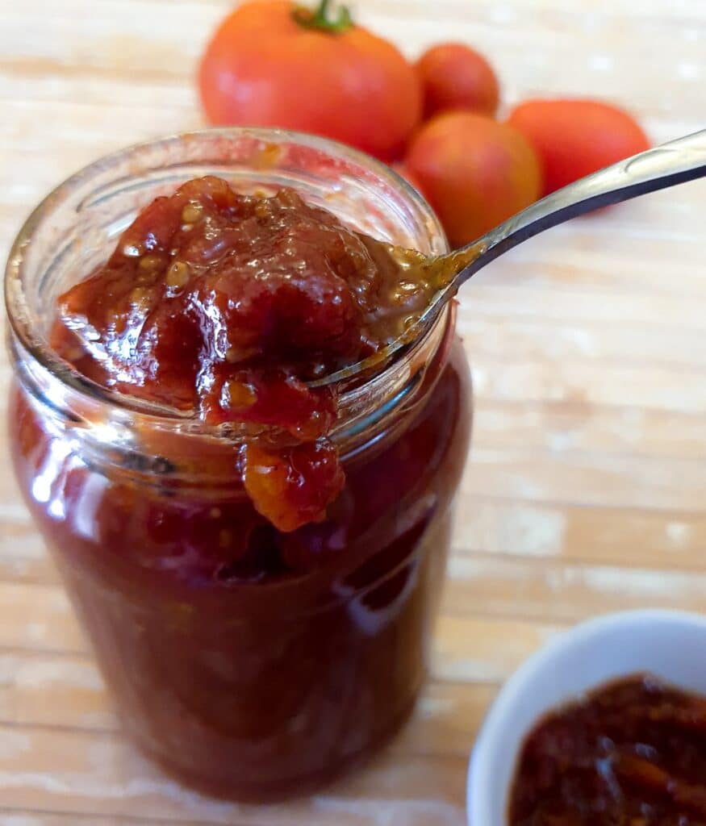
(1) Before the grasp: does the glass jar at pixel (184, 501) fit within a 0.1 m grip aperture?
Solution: yes
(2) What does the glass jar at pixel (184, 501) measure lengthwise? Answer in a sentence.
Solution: The real-world length of the glass jar at pixel (184, 501) comes to approximately 11.6 cm.
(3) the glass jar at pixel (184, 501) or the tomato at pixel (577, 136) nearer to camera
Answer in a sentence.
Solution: Of the glass jar at pixel (184, 501) and the tomato at pixel (577, 136), the camera is closer to the glass jar.
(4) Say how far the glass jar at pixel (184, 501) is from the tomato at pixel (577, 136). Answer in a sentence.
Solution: Measured point to point, the glass jar at pixel (184, 501) and the tomato at pixel (577, 136) are 22.3 cm apart.
